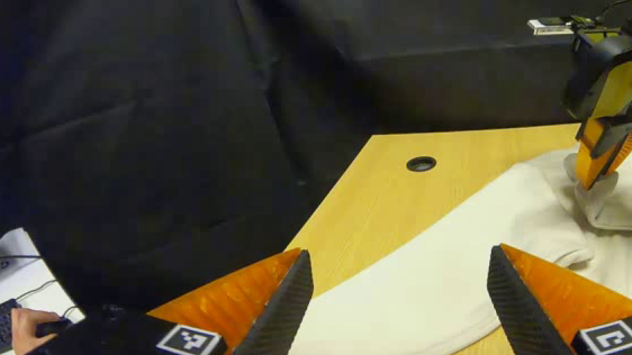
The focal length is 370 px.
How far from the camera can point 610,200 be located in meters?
0.35

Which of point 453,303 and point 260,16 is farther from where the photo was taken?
point 260,16

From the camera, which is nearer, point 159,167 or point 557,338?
point 557,338

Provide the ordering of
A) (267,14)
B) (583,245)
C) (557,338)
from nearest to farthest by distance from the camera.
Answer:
(557,338)
(583,245)
(267,14)

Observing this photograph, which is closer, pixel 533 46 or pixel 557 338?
pixel 557 338

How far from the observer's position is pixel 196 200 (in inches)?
29.95

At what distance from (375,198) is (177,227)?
0.45m

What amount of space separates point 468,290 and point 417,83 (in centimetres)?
49.5

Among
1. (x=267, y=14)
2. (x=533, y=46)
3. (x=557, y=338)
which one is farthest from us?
(x=267, y=14)

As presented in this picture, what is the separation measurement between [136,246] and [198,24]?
54.1 cm

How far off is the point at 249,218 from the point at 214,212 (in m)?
0.09

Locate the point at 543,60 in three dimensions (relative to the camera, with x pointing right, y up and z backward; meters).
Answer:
(0.413, 0.235, -0.527)

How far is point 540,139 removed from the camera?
0.56m

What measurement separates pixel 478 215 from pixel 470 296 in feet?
0.48

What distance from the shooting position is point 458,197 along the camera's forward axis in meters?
0.48

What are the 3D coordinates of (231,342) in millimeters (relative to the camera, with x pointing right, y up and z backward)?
(-28, -55, -94)

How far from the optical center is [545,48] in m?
0.51

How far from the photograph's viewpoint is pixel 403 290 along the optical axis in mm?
354

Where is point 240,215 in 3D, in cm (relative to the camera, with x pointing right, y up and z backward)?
(-18.0, -10.4, -83.4)

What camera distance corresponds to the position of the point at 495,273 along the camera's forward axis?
13.3 centimetres

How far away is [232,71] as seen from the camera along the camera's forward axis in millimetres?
744

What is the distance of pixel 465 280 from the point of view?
1.116 ft

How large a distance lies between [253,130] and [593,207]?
2.264 ft
